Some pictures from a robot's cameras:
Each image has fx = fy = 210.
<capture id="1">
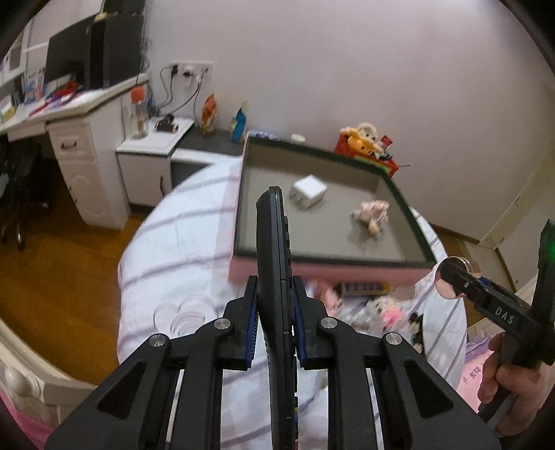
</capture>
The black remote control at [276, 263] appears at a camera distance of 10.0 cm.
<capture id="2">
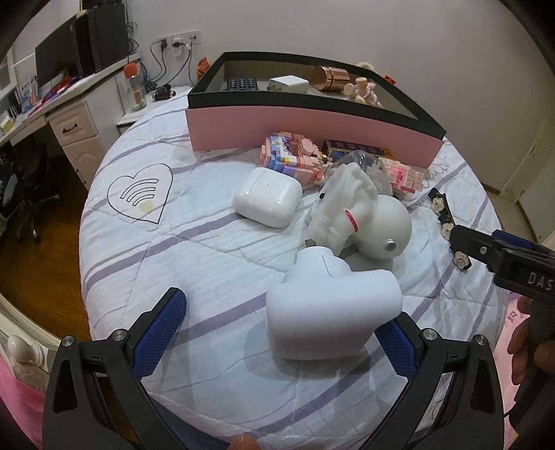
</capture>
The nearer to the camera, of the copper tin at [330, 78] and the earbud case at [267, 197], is the earbud case.
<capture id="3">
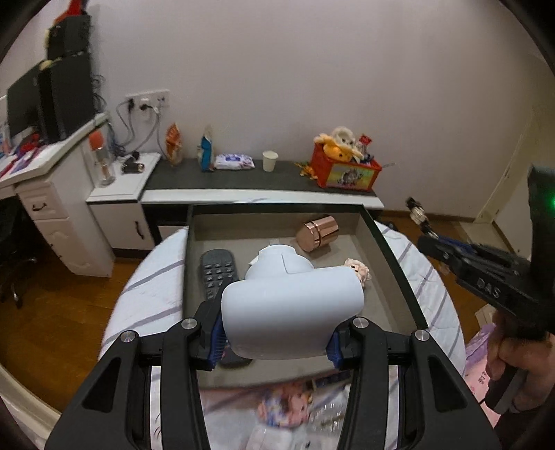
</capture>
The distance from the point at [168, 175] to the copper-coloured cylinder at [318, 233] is 88.7 cm.
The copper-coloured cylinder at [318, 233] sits 30.4 cm from the camera.
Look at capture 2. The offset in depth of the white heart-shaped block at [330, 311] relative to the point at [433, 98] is -86.6 cm.
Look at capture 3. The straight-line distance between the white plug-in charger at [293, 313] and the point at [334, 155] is 93.9 cm.
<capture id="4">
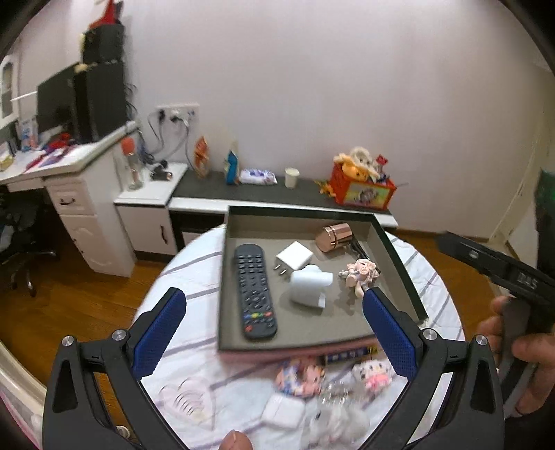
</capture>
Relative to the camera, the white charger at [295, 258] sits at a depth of 32.8 cm.
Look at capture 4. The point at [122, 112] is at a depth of 78.3 cm.
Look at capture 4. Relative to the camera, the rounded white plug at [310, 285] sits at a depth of 26.7 cm.
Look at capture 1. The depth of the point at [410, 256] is 29.3 cm.
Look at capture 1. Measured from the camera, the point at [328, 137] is 116.4 cm away.
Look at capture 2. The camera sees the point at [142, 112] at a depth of 78.2 cm.
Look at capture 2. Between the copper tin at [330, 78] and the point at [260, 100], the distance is 21.3 cm.
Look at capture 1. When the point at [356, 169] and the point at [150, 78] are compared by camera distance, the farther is the point at [150, 78].
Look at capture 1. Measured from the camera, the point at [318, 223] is 31.0 cm away.
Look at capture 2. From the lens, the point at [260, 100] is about 15.6 cm away.
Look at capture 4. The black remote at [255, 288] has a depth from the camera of 28.7 cm.
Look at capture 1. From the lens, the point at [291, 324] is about 8.8 cm away.
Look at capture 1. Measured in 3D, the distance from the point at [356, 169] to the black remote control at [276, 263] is 35.6 cm.
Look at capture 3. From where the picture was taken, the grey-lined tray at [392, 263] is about 27.4 cm away.
